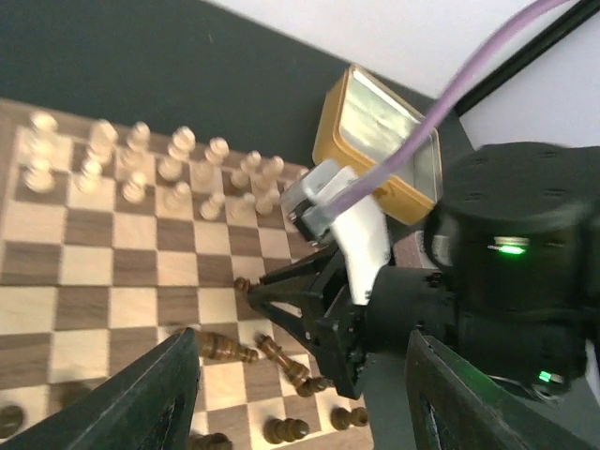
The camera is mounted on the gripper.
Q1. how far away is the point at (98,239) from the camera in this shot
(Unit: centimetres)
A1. 25.9 cm.

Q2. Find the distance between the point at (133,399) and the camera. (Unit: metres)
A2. Approximately 0.061 m.

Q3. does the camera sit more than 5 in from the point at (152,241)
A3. yep

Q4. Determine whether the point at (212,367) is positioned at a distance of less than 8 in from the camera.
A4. nope

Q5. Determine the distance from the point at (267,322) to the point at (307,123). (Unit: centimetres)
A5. Best guess: 30.3 cm.

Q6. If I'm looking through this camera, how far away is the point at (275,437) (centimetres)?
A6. 25.5 cm or so.

